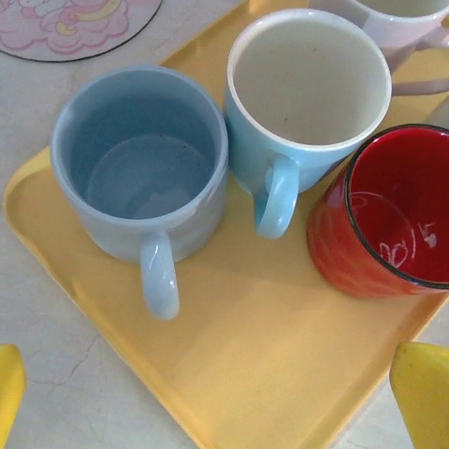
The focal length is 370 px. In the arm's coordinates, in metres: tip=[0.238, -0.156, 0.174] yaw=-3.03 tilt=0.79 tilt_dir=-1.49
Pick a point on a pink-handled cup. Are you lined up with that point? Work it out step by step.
Pink-handled cup: pixel (392, 26)
Going straight down, the gripper lands at: (197, 356)
Gap right in the image ≈ 0.104 m
Gap up in the image ≈ 0.168 m
Image right, in the arm's axes = (cos(yaw), sin(yaw)) = (cos(-3.03), sin(-3.03)) = (-0.994, -0.111)
Image up, in the arm's axes = (-sin(yaw), cos(yaw)) = (0.111, -0.994)
Move = gap right * image right + gap up * image up = 0.104 * (-0.994, -0.111) + 0.168 * (0.111, -0.994) = (-0.085, -0.179) m
Target = tip + move = (0.238, -0.156) + (-0.085, -0.179) = (0.153, -0.335) m
Length of the move = sqrt((-0.085)^2 + (-0.179)^2) = 0.198 m
Lined up (within 0.02 m)? 0.198 >= 0.02, so no
